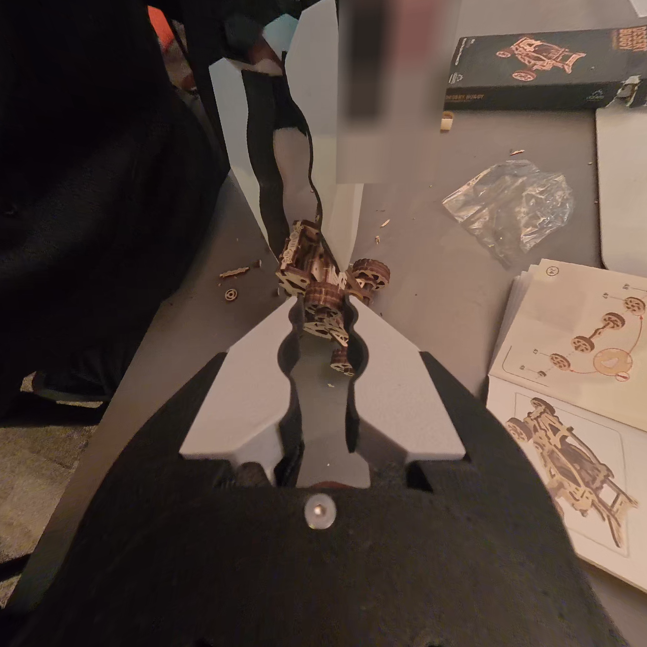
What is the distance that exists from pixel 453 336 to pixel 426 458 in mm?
177

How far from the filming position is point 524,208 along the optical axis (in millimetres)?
229

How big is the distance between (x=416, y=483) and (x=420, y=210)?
10.50 inches

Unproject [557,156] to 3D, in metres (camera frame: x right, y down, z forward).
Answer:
(0.225, -0.160, 0.261)

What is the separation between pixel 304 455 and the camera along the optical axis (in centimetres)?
20.7

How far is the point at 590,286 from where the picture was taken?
17.1cm

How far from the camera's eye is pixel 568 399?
18.4 centimetres

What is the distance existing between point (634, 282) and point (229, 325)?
0.296 m

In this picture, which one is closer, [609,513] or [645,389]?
[609,513]

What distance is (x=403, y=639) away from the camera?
3.7cm

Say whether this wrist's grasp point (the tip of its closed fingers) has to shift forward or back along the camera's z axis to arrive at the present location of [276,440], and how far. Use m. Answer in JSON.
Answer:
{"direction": "back", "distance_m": 0.083}

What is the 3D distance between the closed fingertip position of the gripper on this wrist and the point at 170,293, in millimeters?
210

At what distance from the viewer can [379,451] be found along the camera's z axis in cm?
6.9

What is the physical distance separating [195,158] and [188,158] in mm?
13

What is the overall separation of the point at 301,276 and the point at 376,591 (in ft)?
0.412

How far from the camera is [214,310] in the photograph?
0.898 ft

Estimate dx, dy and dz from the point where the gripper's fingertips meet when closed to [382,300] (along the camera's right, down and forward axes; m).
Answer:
(0.052, -0.005, 0.090)

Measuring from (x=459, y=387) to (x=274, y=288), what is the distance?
8.48 inches

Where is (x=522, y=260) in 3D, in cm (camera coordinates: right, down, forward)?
(16.8, -5.3, 23.0)

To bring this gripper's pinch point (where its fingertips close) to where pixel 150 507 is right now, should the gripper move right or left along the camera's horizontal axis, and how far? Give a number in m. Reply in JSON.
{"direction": "left", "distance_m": 0.034}

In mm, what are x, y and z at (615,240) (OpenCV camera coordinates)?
(234, -66, 217)

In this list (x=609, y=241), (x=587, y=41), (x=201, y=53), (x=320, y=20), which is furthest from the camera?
(x=587, y=41)

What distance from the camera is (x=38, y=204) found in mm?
176

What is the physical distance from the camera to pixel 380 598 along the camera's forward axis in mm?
40

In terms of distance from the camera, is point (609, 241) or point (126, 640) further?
point (609, 241)

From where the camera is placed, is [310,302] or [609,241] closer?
[310,302]

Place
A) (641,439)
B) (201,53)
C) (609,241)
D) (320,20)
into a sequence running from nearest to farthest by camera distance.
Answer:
(320,20)
(201,53)
(641,439)
(609,241)
